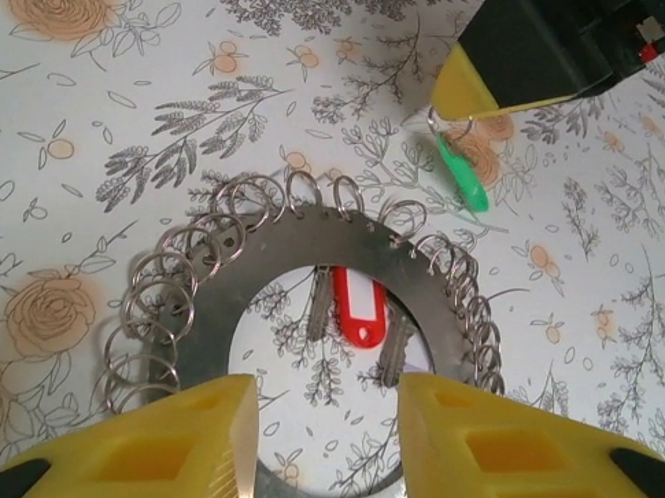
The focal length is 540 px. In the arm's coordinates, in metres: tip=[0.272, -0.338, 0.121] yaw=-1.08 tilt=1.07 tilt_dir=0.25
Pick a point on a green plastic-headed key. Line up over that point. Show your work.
Green plastic-headed key: pixel (462, 176)
Spot straight below the gripper: (203, 465)
Error right in the picture ~ 0.118 m
Error up in the picture ~ 0.138 m
Picture right, in the arm's axes = (cos(yaw), sin(yaw)) = (cos(-1.08), sin(-1.08)) = (0.471, -0.882)
Picture up, in the arm's axes = (-sin(yaw), cos(yaw)) = (0.882, 0.471)
Move = error right * picture right + error up * picture up = 0.118 * (0.471, -0.882) + 0.138 * (0.882, 0.471) = (0.177, -0.039) m
New position = tip + move = (0.272, -0.338) + (0.177, -0.039) = (0.449, -0.377) m
Length of the move = sqrt(0.177**2 + (-0.039)**2) = 0.181 m
Lined up to begin with (within 0.02 m)? 0.181 >= 0.02, so no
